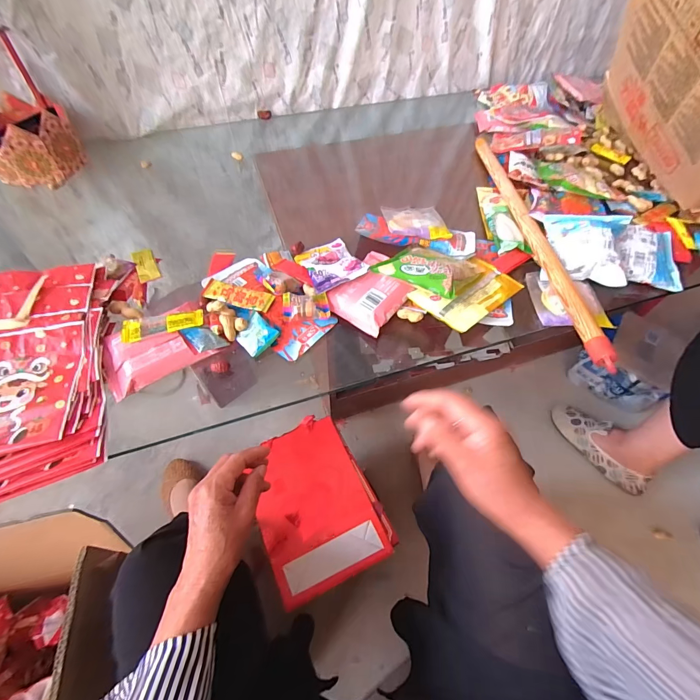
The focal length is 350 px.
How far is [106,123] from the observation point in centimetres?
73.6

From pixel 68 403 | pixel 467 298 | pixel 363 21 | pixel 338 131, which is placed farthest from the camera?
pixel 338 131

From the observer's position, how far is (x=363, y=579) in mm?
734

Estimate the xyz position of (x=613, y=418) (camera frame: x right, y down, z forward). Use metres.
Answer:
(0.712, 0.187, 0.960)

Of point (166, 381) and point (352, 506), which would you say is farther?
point (166, 381)

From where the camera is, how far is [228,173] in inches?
36.41

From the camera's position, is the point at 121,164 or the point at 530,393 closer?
the point at 121,164

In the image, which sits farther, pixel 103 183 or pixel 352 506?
pixel 103 183

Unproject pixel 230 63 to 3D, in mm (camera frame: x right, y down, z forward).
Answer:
(-258, -620, 767)

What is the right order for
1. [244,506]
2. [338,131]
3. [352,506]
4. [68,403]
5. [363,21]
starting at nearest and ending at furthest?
[244,506], [68,403], [352,506], [363,21], [338,131]

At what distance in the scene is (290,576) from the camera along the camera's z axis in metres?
0.56

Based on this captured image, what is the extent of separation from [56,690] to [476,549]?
461 mm

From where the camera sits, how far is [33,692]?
1.601 feet

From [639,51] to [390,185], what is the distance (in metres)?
0.65

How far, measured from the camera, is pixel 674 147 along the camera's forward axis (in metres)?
0.57

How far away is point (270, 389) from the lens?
99.2 cm

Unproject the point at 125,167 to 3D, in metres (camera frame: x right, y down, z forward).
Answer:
(-0.507, -0.411, 0.798)

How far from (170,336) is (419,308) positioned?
34.2cm

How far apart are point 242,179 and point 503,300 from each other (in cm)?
77.7

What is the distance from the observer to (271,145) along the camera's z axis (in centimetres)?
92.1

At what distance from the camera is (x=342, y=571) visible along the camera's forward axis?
0.57 meters

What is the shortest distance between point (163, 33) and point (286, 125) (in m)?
0.29

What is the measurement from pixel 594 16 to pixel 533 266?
0.88 m
